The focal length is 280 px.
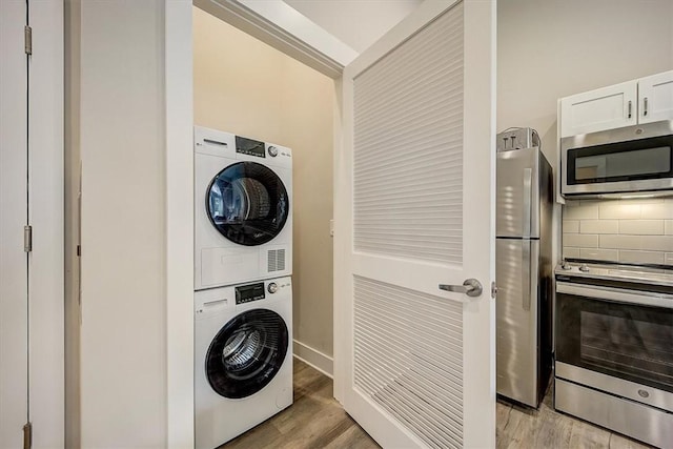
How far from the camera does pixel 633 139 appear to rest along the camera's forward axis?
1.63m

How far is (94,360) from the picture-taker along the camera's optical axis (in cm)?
108

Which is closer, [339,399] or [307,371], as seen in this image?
[339,399]

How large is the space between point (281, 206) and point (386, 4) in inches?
66.5

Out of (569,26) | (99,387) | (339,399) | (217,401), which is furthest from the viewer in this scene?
(569,26)

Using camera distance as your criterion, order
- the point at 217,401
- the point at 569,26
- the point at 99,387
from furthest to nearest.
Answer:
the point at 569,26
the point at 217,401
the point at 99,387

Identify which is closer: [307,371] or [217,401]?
[217,401]

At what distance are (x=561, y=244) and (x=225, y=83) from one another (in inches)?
121

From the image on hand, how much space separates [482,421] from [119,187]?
1.61 metres

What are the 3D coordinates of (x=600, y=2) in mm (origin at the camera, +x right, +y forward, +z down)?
(1952, 2057, -1638)

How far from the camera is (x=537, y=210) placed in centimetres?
169

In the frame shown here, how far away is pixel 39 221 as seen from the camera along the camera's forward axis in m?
1.10

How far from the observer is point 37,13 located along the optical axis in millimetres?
1095

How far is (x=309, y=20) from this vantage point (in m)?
1.50

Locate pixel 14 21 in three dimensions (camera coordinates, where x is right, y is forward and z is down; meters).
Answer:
(-1.22, 1.06, -0.77)

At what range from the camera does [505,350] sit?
71.1 inches

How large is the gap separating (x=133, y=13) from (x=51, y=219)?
872mm

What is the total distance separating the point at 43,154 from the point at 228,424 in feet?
4.93

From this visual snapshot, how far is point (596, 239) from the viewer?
82.4 inches

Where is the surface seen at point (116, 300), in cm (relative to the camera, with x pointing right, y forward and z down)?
(-85, 107, 29)

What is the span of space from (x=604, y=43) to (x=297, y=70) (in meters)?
2.35

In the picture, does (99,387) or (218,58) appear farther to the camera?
(218,58)

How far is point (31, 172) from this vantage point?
3.56 ft
